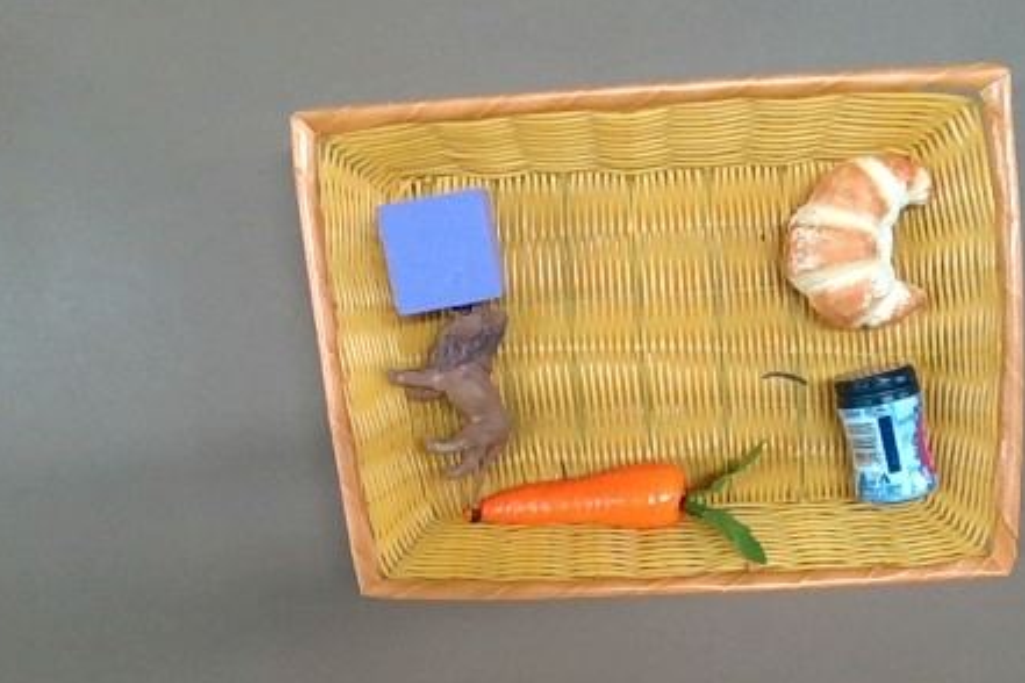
<question>Looking from the camera, where would a wedge on the toy carrot stop it from drifting sideways into the croissant, right or left?</question>
<answer>Right.</answer>
<question>A person faces the camera. To push the toy carrot toward the croissant, which way should they slide it, their right or left?</question>
<answer>Left.</answer>
<question>Sliding a ruler held flat across the picture from its bottom edge upward, which of the toy carrot or the purple cube at (442, 254) does the ruler reach first?</question>
<answer>The toy carrot.</answer>
<question>Which is more likely to get stuck when fed through a small hole, the purple cube at (442, 254) or the yellow tray at (644, 198)?</question>
<answer>The yellow tray.</answer>
<question>Answer false or true: the purple cube at (442, 254) would be the longer one if set beside the yellow tray at (644, 198).</question>
<answer>False.</answer>
